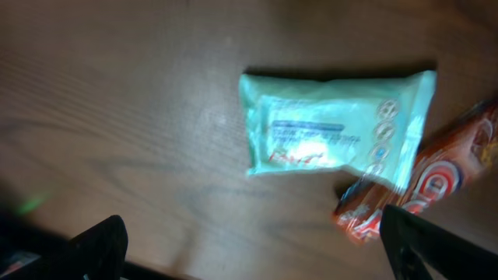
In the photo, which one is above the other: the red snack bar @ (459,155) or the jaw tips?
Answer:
the red snack bar @ (459,155)
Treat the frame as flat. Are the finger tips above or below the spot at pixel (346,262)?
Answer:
above
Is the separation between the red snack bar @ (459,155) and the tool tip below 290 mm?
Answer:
yes
